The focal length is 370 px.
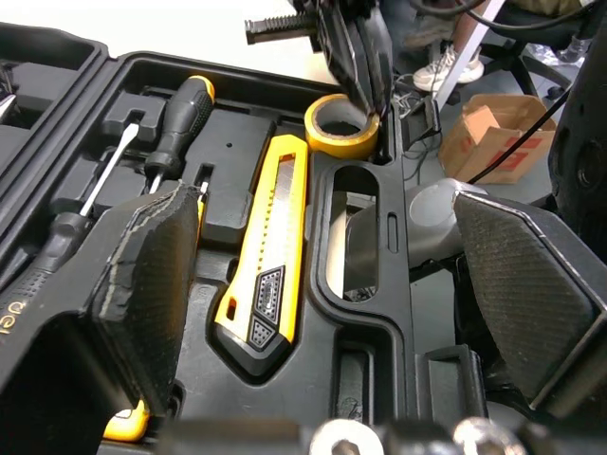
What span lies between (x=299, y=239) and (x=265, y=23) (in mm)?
145

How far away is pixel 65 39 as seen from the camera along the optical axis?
0.241m

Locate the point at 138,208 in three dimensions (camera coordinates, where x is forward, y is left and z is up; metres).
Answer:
(0.074, 0.033, 0.004)

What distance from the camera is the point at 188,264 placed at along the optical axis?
90 mm

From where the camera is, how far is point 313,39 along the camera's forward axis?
25.1 centimetres

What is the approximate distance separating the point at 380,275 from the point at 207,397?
3.63 inches

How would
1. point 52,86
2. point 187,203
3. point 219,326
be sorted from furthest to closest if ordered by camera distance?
point 52,86
point 219,326
point 187,203

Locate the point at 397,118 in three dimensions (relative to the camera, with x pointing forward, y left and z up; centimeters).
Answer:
(24.2, -6.1, 7.0)

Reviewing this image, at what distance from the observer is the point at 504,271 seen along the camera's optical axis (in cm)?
7.8

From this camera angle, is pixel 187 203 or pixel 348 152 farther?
pixel 348 152

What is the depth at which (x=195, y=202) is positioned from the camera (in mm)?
99

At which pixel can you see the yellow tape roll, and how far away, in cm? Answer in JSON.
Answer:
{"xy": [337, 142], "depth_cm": 22.2}

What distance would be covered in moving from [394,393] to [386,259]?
6.1 centimetres

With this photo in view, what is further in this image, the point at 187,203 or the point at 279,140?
the point at 279,140

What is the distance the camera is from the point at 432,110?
0.230m

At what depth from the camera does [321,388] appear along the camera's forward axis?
0.506 feet

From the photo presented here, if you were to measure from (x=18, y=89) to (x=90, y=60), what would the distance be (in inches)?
1.74

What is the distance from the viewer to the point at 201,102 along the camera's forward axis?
0.233 meters
